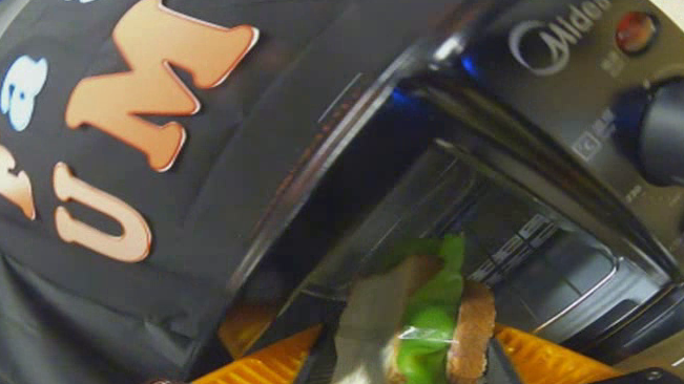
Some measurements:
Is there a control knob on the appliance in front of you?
Yes, there is a dark round knob at the right side of the view.
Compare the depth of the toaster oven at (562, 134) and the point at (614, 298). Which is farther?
The point at (614, 298).
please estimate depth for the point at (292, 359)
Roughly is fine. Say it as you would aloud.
Four inches.
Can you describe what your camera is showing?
Orange gripper fingers hold a brown and green sandwich-like item in front of a dark Midea toaster oven, with a black surface bearing large copper-coloured letters on the left.
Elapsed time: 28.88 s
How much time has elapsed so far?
28.88 seconds
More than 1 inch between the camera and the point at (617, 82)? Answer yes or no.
Yes.
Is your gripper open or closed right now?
Partly open, around an object.
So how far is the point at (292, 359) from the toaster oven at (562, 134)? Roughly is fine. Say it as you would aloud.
Five inches.
